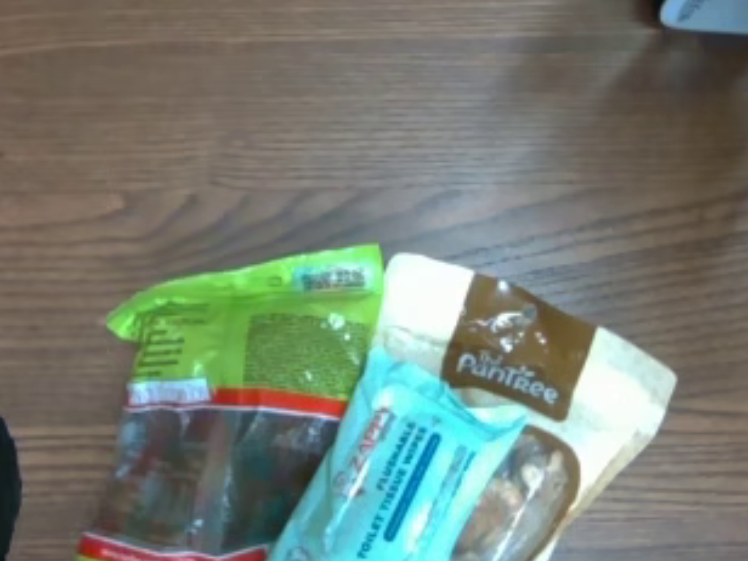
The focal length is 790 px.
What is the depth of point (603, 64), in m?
0.471
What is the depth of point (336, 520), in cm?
34.5
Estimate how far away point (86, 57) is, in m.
0.455
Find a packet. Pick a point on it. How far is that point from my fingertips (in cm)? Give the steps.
Where the fingertips would meet: at (414, 461), depth ≈ 9.5 cm
Packet: at (377, 520), depth ≈ 34.3 cm
Ahead = object depth − fingertip depth = 34.3 − 9.5 = 24.8 cm
Right of the fingertips ≈ -1.9 cm
Down from the fingertips ≈ 11.4 cm
Total distance = √(ahead² + right² + down²) = √(24.8² + (-1.9)² + 11.4²) = 27.4 cm
